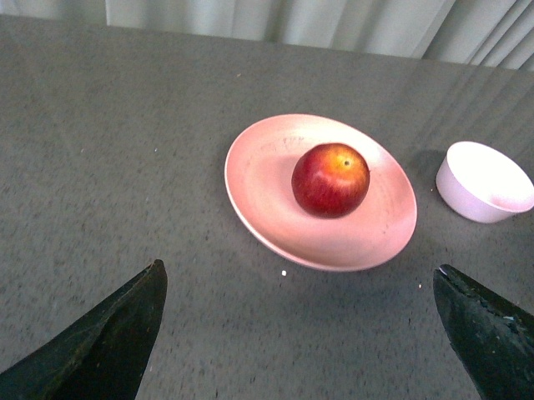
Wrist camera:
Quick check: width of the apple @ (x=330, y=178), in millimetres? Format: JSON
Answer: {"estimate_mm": 79}
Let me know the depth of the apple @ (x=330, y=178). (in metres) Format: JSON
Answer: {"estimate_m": 0.323}
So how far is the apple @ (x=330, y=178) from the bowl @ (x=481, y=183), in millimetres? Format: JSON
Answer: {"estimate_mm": 279}
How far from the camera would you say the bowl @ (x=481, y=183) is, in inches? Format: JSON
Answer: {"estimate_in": 18.3}
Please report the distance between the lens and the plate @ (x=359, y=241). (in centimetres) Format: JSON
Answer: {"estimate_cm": 35.8}
